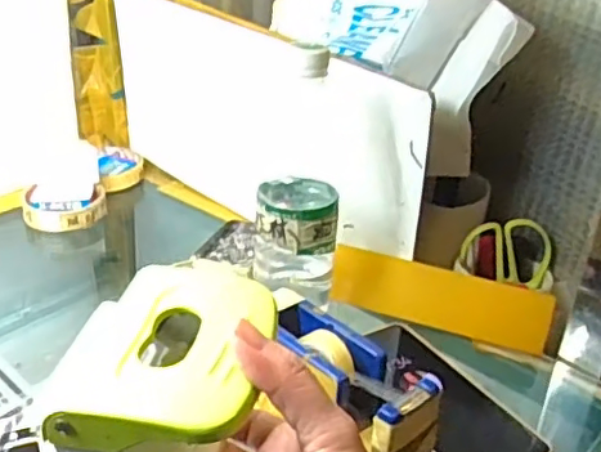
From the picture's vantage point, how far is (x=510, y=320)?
1.970 ft

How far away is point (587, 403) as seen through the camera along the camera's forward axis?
1.858ft

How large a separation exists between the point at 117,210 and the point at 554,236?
0.551 m

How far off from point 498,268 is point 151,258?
48.4cm

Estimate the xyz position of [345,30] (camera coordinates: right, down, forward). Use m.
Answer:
(0.040, -0.175, 0.645)

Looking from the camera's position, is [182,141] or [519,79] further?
[182,141]

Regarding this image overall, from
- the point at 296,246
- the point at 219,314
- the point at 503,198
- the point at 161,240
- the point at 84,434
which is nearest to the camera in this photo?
the point at 84,434

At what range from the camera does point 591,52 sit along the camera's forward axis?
0.576 metres

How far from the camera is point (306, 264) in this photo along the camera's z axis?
2.020 ft

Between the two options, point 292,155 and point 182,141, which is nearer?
point 292,155

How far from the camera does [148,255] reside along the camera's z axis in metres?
0.956

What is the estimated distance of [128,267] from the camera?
0.964m

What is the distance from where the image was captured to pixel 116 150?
0.880 meters

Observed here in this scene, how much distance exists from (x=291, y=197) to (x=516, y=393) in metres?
0.249

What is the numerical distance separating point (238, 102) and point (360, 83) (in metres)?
0.186

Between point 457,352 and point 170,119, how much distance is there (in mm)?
426

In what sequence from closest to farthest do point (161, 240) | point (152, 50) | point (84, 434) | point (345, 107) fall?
point (84, 434)
point (345, 107)
point (152, 50)
point (161, 240)

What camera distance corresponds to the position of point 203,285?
31.8cm

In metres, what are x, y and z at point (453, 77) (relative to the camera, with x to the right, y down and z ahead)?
(0.124, -0.120, 0.586)

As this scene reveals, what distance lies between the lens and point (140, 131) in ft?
2.853

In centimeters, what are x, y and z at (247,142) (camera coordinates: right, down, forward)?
(-5.5, -8.7, 75.0)

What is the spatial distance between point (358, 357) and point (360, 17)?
0.324 m

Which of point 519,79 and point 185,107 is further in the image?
point 185,107
